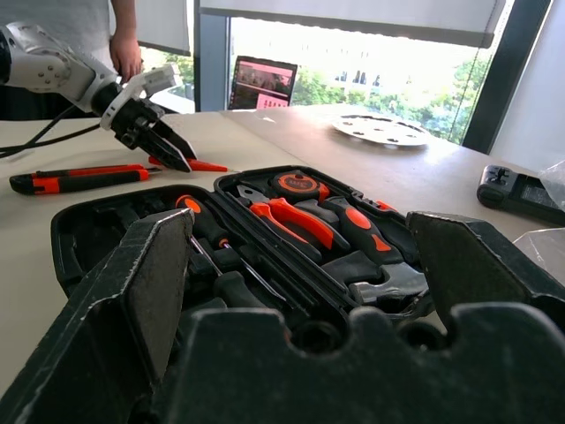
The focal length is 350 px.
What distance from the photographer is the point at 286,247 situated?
27.0 centimetres

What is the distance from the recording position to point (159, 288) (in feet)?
0.234

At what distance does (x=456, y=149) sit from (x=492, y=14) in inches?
14.13

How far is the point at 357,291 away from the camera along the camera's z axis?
0.796ft

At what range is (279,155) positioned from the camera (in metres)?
0.556

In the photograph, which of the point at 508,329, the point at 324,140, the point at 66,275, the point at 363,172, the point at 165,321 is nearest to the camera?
the point at 508,329

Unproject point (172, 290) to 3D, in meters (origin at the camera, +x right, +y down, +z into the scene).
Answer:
(-0.024, 0.019, 0.079)

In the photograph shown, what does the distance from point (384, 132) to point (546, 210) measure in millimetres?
361

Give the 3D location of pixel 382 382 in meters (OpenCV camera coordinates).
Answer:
(0.013, 0.022, 0.044)

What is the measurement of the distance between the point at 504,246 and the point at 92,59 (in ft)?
1.551

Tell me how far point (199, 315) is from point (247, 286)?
198mm

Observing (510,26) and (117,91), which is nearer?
(117,91)

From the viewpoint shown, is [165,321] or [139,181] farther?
[139,181]

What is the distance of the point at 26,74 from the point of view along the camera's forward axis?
36.6 centimetres

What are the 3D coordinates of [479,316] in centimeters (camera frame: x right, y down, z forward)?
(3.1, 1.6, 5.2)

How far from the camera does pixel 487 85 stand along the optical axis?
93.4 cm

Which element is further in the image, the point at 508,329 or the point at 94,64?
the point at 94,64

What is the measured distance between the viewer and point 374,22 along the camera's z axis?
103.9 centimetres

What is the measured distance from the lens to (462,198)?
0.478 meters

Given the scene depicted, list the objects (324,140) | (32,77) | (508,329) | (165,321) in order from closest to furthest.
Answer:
(508,329), (165,321), (32,77), (324,140)

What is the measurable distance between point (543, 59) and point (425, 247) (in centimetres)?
96.0

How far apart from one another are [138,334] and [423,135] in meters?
0.752

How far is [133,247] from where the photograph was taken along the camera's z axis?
0.224ft
